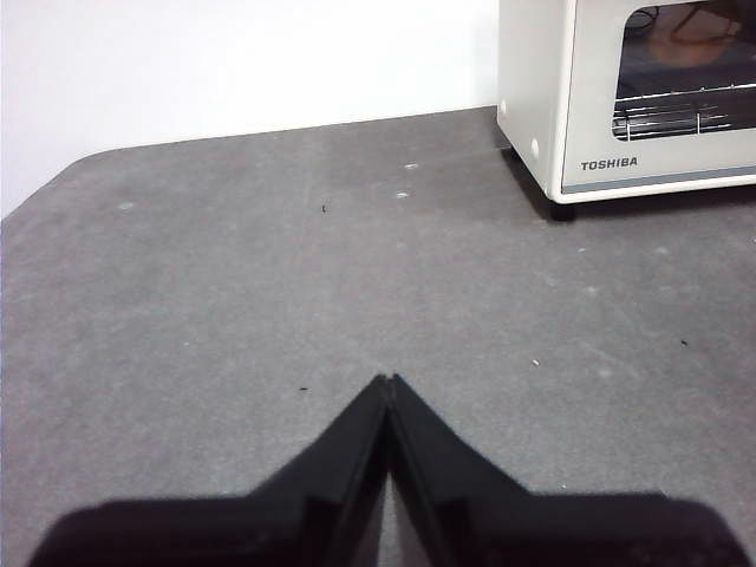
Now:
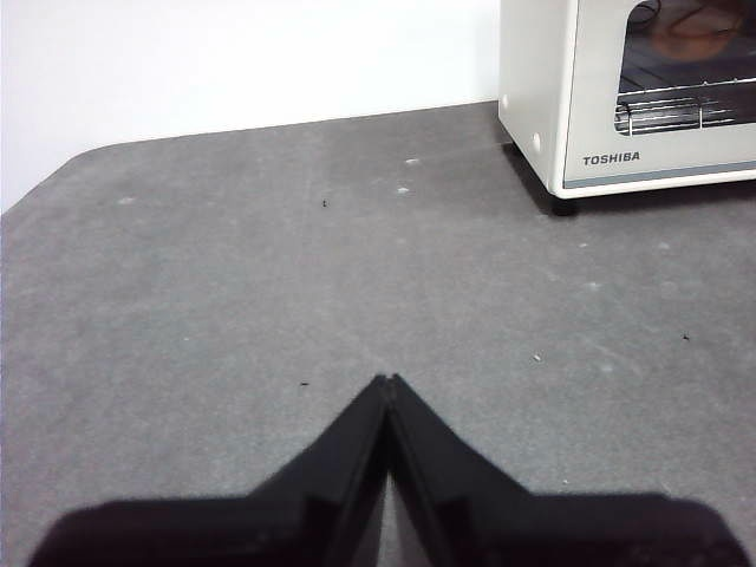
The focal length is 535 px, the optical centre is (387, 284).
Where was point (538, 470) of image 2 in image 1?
[536, 475]
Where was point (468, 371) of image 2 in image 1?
[467, 376]
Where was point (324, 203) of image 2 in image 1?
[323, 208]
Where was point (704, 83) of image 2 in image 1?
[702, 89]
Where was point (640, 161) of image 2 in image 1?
[638, 166]
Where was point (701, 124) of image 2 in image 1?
[698, 130]
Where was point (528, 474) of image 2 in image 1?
[527, 478]
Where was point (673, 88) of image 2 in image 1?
[671, 93]
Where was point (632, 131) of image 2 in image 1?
[630, 137]
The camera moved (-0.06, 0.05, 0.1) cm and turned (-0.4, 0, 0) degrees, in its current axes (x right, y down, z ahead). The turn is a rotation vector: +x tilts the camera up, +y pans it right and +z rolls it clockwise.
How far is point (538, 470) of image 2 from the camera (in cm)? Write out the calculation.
In image 1: (536, 475)
Lens distortion: small
With the camera's turn undone = (536, 475) rotated by (0.4, 0, 0) degrees = (536, 471)
Parallax in x = 536 - 538 = -2 px, too small to triangulate
Depth ≈ 24.1 cm
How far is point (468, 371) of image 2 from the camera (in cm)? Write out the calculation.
In image 1: (467, 376)
Lens distortion: small
With the camera's turn undone = (467, 376) rotated by (0.4, 0, 0) degrees = (467, 372)
Parallax in x = 467 - 468 = -1 px, too small to triangulate
Depth ≈ 29.8 cm
